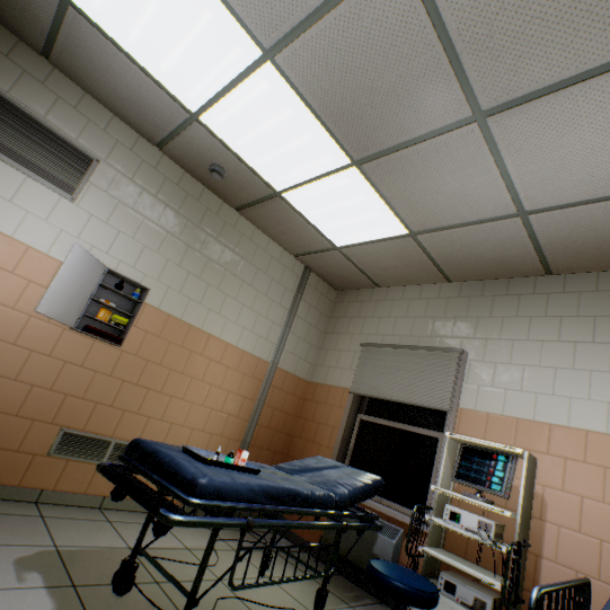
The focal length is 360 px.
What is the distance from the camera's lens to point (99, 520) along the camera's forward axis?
2977 millimetres

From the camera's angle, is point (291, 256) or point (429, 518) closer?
point (429, 518)

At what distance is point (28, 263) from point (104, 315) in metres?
0.67

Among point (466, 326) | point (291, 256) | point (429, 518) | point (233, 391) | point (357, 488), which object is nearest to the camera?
point (429, 518)

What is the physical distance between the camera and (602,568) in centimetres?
234

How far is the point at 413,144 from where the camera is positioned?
8.72 feet

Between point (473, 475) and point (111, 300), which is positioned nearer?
point (473, 475)

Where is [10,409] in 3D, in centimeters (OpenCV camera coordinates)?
(-229, 82, 286)

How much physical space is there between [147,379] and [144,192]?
1832 millimetres

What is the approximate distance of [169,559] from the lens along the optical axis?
2652mm

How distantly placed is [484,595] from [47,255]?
13.3 ft

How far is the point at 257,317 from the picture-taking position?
450 cm

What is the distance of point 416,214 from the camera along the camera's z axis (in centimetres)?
333

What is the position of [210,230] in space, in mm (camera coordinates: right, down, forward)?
(-1049, -822, 4096)

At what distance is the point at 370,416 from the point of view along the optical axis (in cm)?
423

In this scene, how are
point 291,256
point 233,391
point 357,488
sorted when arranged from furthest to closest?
point 291,256 → point 233,391 → point 357,488

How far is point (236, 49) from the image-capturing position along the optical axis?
2.44 metres

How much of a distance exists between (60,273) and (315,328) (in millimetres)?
3174

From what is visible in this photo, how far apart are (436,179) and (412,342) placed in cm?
197

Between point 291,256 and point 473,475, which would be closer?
point 473,475

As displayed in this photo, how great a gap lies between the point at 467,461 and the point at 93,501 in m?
3.21

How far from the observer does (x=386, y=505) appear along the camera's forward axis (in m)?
3.62

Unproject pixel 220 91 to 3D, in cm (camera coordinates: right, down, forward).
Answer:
(-64, -161, 282)
